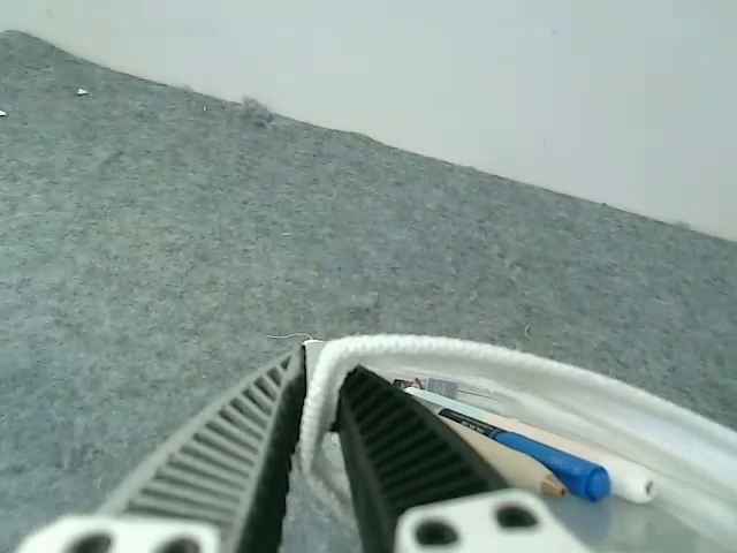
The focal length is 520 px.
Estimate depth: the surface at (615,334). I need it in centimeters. Its depth is about 32.2 centimetres.
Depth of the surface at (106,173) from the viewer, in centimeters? Roughly 35.4 centimetres from the viewpoint.
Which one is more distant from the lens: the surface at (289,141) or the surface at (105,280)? The surface at (289,141) is the farther one.
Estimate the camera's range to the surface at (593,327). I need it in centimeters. 32.3 centimetres or so.
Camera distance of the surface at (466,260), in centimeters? That's 34.5 centimetres.
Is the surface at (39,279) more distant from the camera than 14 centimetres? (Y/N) Y
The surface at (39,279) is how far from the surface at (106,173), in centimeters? Somewhere around 9.2 centimetres.
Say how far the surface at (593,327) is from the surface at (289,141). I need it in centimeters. The distance is about 25.4 centimetres.
